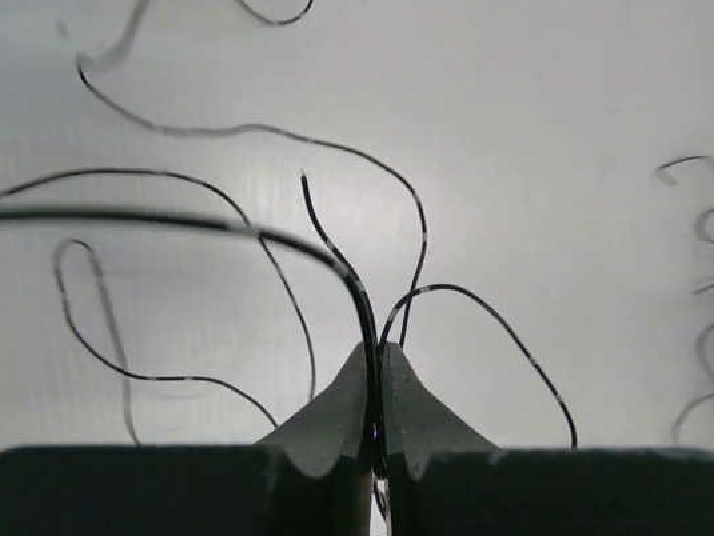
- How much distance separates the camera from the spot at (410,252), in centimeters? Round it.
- about 29 centimeters
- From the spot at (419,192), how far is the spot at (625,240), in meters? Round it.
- about 0.16 meters
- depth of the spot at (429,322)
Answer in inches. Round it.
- about 12 inches
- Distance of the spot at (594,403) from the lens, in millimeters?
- about 356 millimeters
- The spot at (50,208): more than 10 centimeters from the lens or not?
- yes
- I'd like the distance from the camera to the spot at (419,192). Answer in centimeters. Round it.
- about 29 centimeters
